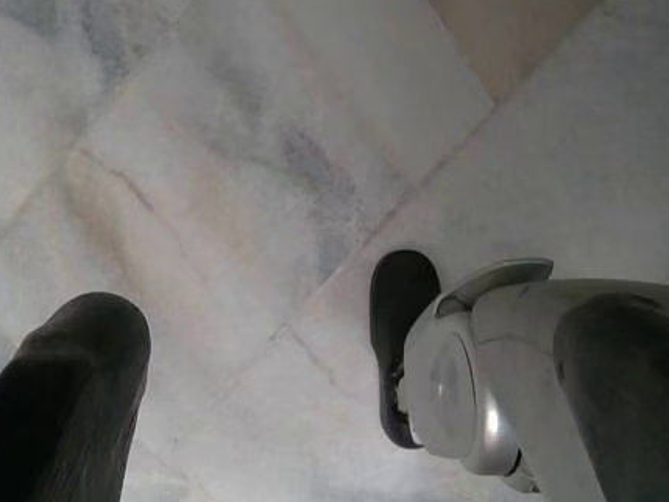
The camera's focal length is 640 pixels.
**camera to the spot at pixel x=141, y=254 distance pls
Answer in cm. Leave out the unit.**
58.8

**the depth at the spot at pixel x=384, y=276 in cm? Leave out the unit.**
58.4

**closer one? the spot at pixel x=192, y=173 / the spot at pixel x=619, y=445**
spot at pixel x=619, y=445

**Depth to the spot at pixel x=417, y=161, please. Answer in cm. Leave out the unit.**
58.7

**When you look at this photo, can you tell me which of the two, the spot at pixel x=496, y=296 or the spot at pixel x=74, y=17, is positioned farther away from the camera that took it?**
spot at pixel x=74, y=17

